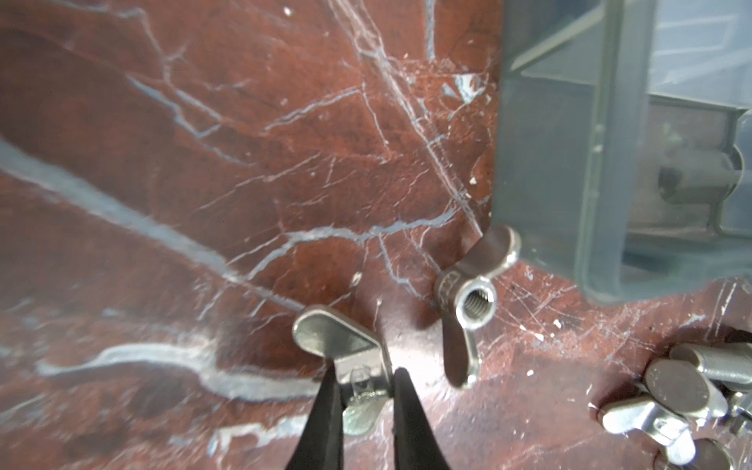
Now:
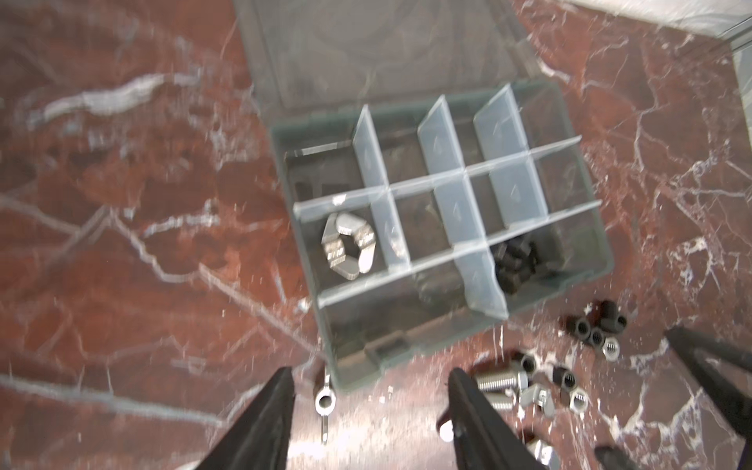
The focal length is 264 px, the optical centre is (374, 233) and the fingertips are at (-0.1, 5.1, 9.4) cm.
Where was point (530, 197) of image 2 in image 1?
out of view
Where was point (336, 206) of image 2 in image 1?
out of view
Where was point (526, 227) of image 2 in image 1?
out of view
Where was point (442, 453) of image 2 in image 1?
[589, 446]
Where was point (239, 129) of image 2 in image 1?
out of view
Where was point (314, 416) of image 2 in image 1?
[419, 325]
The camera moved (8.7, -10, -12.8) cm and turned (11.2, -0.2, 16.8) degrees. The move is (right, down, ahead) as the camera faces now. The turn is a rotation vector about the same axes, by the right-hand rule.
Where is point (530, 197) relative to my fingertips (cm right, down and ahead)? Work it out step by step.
Same point in image 1: out of view, so can't triangulate
Depth: about 25.5 cm
Right of the camera: about 15.0 cm
Down from the camera: about -3.3 cm
From the fingertips = (right, down, depth) - fingertips = (15.0, -3.3, 25.5) - (-0.1, 5.1, 9.4) = (15.1, -8.4, 16.1) cm
Would the fingertips close on that exact spot? no
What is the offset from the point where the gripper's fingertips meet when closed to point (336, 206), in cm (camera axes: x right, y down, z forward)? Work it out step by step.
Same point in image 1: out of view, so can't triangulate
Depth: about 22.5 cm
Right of the camera = (x - centre x) * depth / focal length = (336 - 374) * 22.5 / 264 = -3.2 cm
Down from the camera = (y - centre y) * depth / focal length = (206 - 233) * 22.5 / 264 = -2.3 cm
From the fingertips = (right, down, depth) - fingertips = (-3.2, -2.3, 22.5) - (-0.1, 5.1, 9.4) = (-3.1, -7.4, 13.1) cm
Would the fingertips close on that exact spot? no
